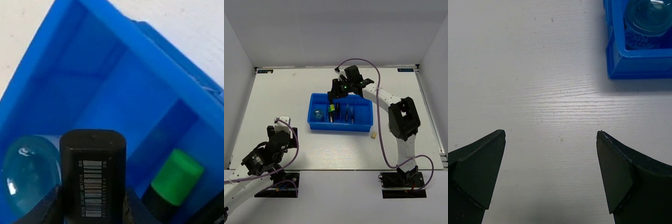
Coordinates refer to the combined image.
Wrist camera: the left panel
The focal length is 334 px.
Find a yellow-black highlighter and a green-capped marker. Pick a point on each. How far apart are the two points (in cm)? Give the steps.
Yellow-black highlighter: at (92, 194), depth ≈ 13.2 cm
Green-capped marker: at (174, 178), depth ≈ 23.1 cm
Difference across the image ≈ 5.2 cm
Depth difference = 23.1 - 13.2 = 9.9 cm
Distance = √(difference across the image² + depth difference²) = √(5.2² + 9.9²) = 11.2 cm
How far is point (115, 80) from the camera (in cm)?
27.1
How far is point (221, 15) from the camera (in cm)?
22.5
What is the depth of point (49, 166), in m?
0.222
